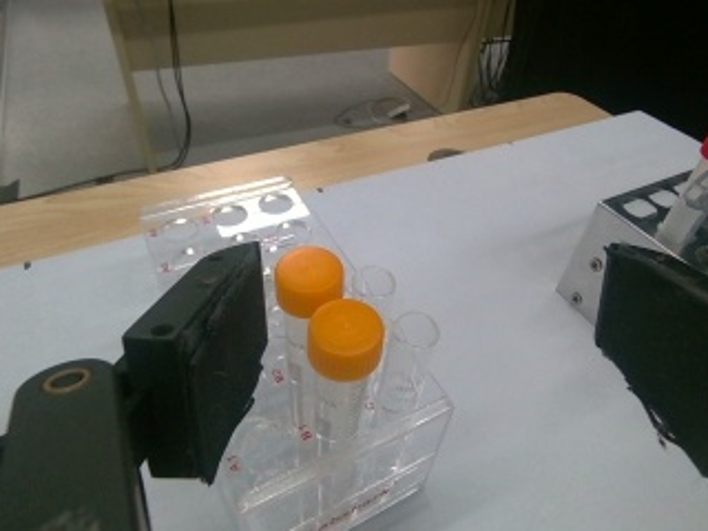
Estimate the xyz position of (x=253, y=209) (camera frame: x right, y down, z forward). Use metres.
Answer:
(-0.050, -0.028, 0.244)

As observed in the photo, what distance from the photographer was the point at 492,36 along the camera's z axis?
172.1cm

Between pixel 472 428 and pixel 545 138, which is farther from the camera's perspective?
pixel 545 138

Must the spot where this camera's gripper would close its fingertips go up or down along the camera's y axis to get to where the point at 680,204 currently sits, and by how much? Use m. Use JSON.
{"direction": "up", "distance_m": 0.038}

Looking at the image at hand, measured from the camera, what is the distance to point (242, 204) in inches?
9.69

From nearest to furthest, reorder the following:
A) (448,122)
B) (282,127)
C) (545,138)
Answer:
(545,138) < (448,122) < (282,127)

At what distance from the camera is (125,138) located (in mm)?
1748

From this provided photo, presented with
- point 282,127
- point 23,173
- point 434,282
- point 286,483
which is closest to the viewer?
point 286,483

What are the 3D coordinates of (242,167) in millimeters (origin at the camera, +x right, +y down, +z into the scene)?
(-99, -88, 436)

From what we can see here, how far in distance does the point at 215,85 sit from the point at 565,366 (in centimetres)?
214.9

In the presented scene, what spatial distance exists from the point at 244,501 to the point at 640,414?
21.5cm

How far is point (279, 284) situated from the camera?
0.466 ft

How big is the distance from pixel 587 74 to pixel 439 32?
2.032 ft

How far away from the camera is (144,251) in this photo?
0.322 metres

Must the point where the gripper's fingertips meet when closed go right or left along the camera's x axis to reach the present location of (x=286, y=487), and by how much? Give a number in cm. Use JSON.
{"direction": "left", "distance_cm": 3.7}

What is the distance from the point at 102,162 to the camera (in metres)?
1.625

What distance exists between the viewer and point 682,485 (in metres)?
0.222

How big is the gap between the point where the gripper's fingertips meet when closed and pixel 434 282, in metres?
0.205

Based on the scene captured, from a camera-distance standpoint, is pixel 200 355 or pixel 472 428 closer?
pixel 200 355

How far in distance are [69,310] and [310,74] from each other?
218.9cm

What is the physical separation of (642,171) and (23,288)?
0.494m

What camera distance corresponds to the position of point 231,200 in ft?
0.812

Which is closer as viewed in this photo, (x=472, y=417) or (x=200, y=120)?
(x=472, y=417)

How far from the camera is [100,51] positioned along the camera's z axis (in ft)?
7.562

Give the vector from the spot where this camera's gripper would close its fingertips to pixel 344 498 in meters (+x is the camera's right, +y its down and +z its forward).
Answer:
(-0.020, 0.080, 0.068)

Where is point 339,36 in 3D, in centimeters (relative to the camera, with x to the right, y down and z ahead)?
(-4.3, -72.9, 152.9)

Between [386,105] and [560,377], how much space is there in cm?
194.9
